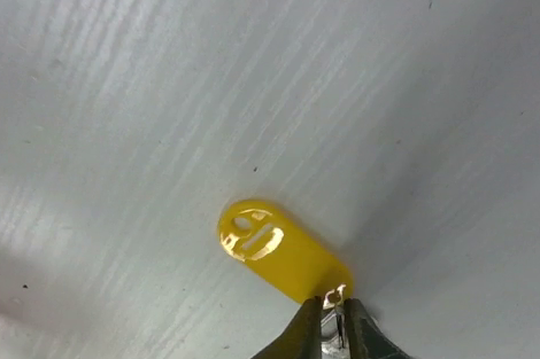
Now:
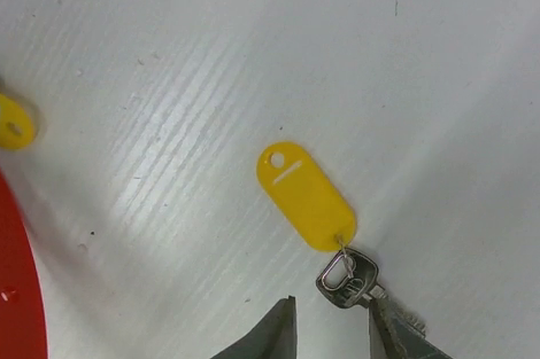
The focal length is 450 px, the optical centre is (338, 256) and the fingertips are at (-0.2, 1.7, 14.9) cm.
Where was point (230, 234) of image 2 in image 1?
[198, 290]
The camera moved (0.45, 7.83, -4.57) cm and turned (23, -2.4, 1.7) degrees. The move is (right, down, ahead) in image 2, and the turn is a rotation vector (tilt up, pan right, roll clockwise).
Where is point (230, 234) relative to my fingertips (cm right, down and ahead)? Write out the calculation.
In image 1: (198, 290)
Lens distortion: small
With the camera's turn undone = (198, 290) rotated by (-23, 2.4, -1.7) degrees = (207, 491)
Parallax in y = 491 - 234 = 257 px
Pixels from centre = 491 - 256 = 235 px
Depth = (focal length * move down - pixels from centre * move ahead) / parallax = (450 * 7.83 - 235 * (-4.57)) / 257 = (3523.5 - (-1073.95)) / 257 = 4597.45 / 257 = 17.9 cm
Right of the camera = (x - centre x) * depth / focal length = (230 - 338) * 17.9 / 450 = -4.3 cm
Down from the camera = (y - centre y) * depth / focal length = (234 - 256) * 17.9 / 450 = -0.9 cm
Offset = (right, down, depth) - fingertips = (-4.3, -0.9, 17.9) - (-0.2, 1.7, 14.9) = (-4.1, -2.6, 3.0) cm
Between the fingers? no
